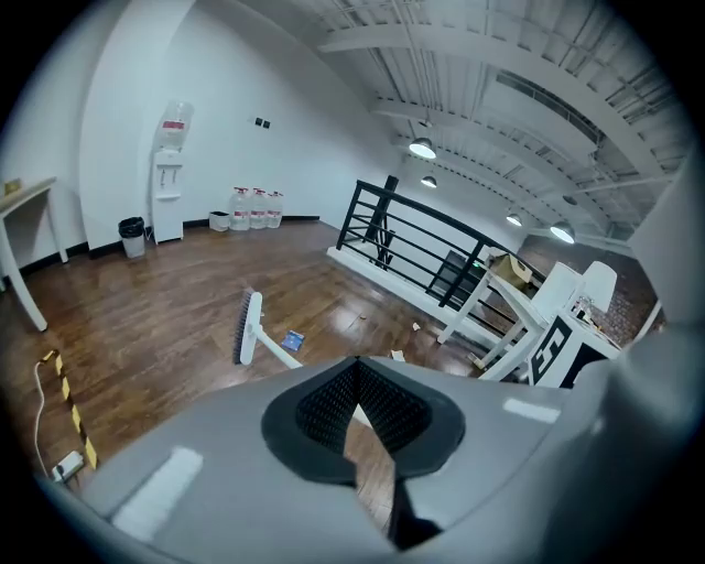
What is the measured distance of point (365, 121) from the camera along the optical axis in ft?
9.374

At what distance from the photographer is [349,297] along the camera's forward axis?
149.5 cm

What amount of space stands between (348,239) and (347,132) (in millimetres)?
2400

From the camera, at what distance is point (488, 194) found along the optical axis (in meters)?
4.554

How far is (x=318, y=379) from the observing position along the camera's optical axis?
0.261 ft

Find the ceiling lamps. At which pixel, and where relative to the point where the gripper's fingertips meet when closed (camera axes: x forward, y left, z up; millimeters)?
(422, 148), offset (2241, -1195, 2291)

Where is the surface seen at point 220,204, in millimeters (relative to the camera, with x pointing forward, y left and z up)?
(1662, 1654, 904)

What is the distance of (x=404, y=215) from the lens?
18.303ft

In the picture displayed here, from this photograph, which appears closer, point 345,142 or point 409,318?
point 409,318

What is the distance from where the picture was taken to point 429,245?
5.495m

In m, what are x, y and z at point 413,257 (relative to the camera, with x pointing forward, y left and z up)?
(5.789, -2.178, 0.698)

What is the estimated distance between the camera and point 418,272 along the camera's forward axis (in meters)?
5.949

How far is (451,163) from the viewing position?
3825 mm

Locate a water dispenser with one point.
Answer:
[166, 177]

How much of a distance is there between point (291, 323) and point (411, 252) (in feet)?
17.854

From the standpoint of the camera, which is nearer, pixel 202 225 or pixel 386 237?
pixel 202 225

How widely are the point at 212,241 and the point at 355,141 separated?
3.380 m

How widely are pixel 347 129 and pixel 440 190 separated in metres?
4.203

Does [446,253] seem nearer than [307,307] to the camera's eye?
No
